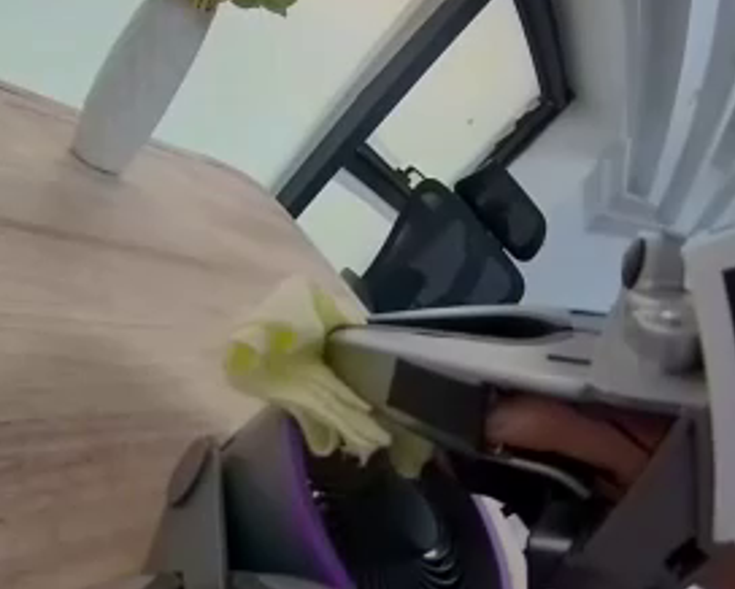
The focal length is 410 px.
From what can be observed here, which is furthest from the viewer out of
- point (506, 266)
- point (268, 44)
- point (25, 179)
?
point (506, 266)

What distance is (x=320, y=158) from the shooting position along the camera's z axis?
127.8 centimetres

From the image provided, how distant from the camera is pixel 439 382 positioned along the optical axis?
13.2 centimetres

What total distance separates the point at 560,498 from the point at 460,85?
1614mm

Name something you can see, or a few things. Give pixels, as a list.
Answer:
- purple fan [395,547]

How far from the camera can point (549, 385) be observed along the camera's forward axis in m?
0.113

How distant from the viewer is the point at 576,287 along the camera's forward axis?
8.709ft

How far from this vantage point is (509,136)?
195.2 centimetres

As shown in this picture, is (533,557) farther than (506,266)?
No

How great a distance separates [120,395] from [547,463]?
0.189m

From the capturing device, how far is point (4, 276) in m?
0.165

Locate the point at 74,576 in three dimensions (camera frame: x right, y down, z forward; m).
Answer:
(-0.099, 0.103, 0.098)

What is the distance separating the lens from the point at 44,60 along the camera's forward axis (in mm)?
623

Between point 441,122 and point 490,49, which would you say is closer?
point 490,49

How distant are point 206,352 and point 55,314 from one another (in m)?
0.109

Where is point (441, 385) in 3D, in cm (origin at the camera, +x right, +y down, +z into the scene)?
(2.4, 2.7, 13.1)

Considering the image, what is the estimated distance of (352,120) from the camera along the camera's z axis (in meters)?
1.253

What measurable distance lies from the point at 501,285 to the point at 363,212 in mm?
579
